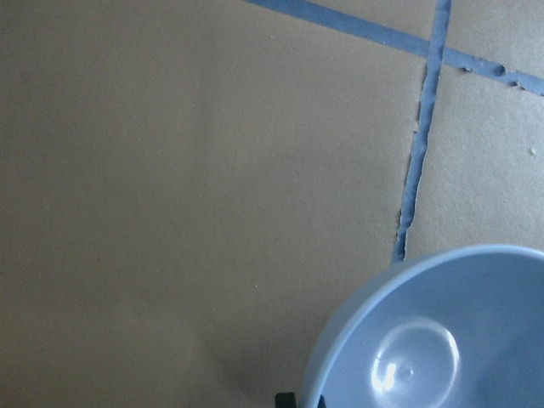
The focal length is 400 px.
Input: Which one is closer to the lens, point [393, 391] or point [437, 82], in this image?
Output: point [393, 391]
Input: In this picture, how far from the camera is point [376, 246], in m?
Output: 0.218 m
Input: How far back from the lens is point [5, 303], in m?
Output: 0.172 m
